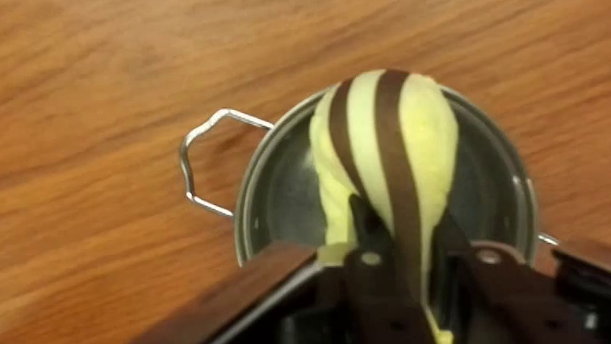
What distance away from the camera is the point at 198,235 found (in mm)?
240

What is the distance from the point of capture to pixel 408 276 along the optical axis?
127 millimetres

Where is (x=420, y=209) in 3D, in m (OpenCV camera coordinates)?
(0.029, 0.010, 0.150)

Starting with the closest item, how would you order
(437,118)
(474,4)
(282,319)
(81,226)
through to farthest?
(282,319), (437,118), (474,4), (81,226)

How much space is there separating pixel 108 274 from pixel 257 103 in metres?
0.094

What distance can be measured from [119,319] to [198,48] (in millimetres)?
117

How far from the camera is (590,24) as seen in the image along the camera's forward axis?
0.219 m

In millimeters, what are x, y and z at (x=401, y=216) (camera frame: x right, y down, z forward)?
(24, 11, 147)

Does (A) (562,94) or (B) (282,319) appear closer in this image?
(B) (282,319)

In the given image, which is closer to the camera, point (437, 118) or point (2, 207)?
point (437, 118)

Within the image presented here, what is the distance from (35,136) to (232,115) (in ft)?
0.264

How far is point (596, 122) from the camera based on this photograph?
8.83 inches

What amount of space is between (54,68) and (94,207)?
0.057 m

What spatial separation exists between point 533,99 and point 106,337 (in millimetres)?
197

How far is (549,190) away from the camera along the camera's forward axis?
0.229m

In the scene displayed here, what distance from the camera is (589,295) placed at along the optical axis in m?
0.115

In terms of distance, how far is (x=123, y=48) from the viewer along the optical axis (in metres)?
0.231

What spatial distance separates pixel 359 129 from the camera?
15.4 cm

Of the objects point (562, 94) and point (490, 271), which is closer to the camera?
point (490, 271)

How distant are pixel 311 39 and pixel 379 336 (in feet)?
0.500

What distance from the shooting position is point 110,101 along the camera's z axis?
23.4 cm

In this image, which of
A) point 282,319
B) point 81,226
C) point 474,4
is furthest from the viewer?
point 81,226

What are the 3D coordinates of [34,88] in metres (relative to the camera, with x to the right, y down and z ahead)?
(-0.108, -0.033, 0.235)
